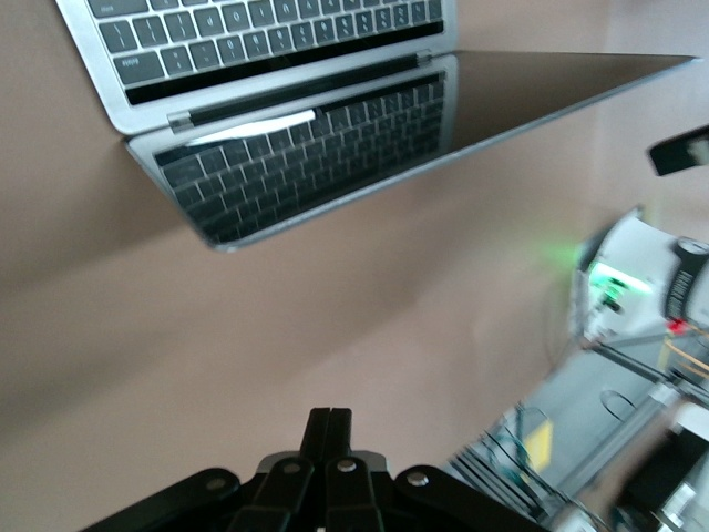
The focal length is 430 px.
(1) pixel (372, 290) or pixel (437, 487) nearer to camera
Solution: Pixel (437, 487)
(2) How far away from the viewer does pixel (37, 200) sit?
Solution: 0.267 metres
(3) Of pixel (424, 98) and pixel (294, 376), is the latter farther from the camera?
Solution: Yes
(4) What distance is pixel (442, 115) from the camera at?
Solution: 0.221 metres
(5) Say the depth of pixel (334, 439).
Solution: 0.135 metres
